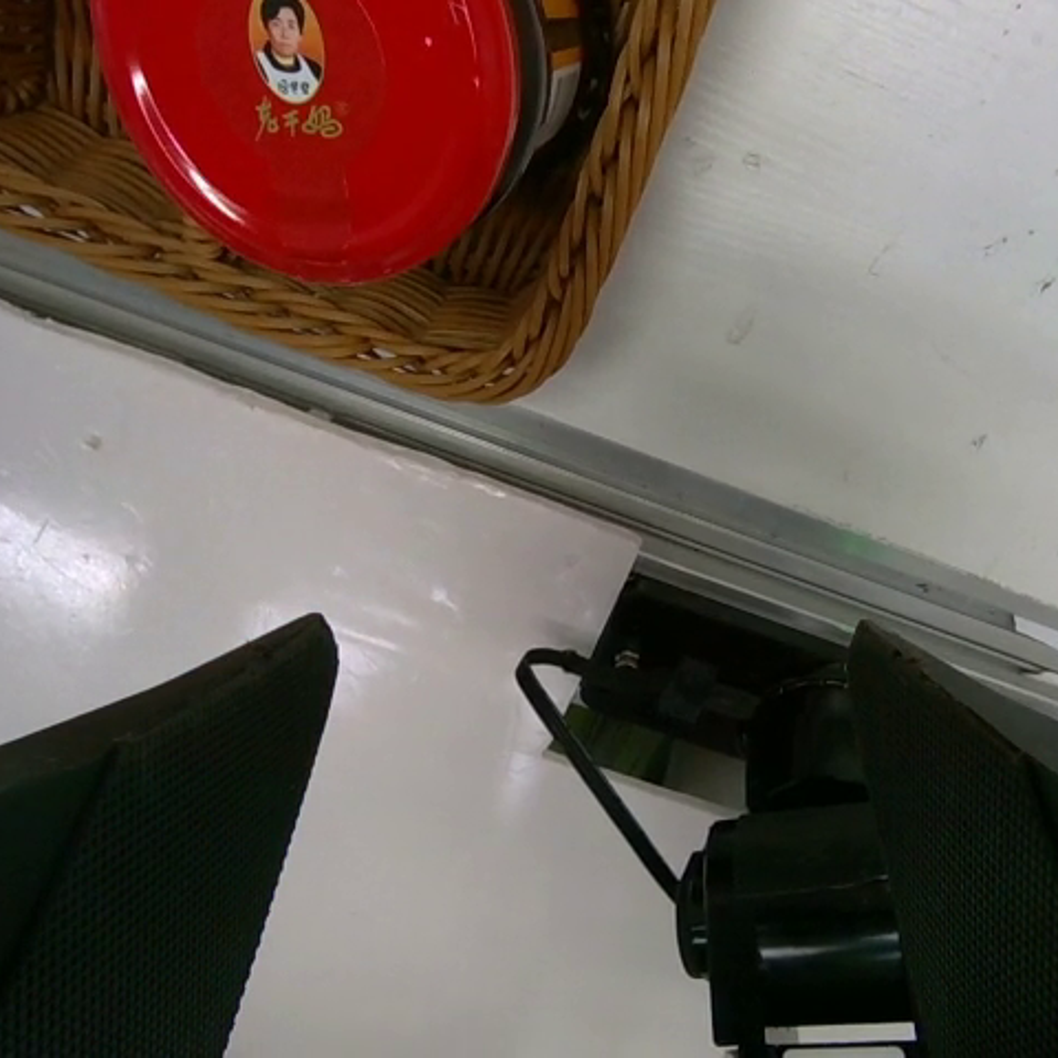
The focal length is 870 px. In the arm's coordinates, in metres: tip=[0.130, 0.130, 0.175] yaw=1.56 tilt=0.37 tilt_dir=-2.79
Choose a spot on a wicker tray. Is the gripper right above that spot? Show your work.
Wicker tray: at (23, 148)
Spot straight below the gripper: (674, 335)
Gap right in the picture: about -0.186 m
Gap up in the picture: about 0.061 m
Picture right, in the arm's axes = (cos(yaw), sin(yaw)) = (cos(1.56), sin(1.56)) = (0.011, 1.000)
Picture up, in the arm's axes = (-sin(yaw), cos(yaw)) = (-1.000, 0.011)
Move = gap right * picture right + gap up * picture up = -0.186 * (0.011, 1.000) + 0.061 * (-1.000, 0.011) = (-0.063, -0.185) m
New position = tip + move = (0.130, 0.130) + (-0.063, -0.185) = (0.067, -0.055) m
Distance to move = sqrt((-0.063)^2 + (-0.185)^2) = 0.195 m
Lined up (within 0.02 m)? 0.195 >= 0.02, so no
